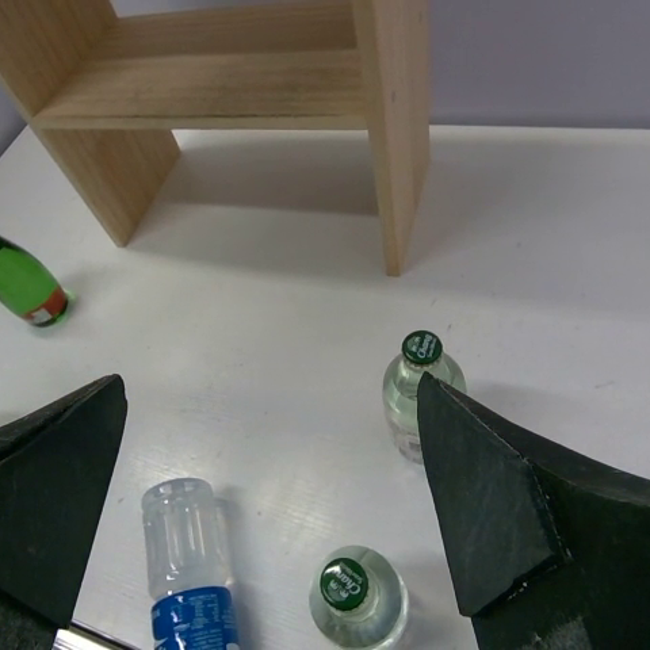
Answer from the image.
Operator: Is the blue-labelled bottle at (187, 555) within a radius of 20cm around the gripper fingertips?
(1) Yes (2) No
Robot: 2
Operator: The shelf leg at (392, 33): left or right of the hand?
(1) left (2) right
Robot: 2
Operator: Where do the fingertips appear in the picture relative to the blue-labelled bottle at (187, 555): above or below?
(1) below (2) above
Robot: 2
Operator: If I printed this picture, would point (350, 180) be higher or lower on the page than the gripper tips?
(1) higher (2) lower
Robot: 1
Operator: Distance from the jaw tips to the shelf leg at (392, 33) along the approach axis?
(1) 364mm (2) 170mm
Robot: 1
